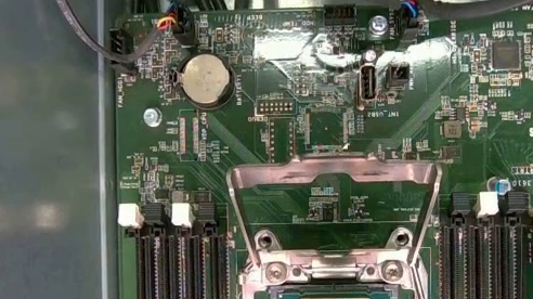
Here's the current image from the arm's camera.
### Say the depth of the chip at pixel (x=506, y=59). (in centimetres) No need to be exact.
17 centimetres, roughly.

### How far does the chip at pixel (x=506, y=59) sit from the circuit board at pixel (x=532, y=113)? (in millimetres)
approx 25 millimetres

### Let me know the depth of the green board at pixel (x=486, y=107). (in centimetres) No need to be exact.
Its depth is about 17 centimetres.

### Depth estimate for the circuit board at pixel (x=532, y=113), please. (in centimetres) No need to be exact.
Maybe 17 centimetres.

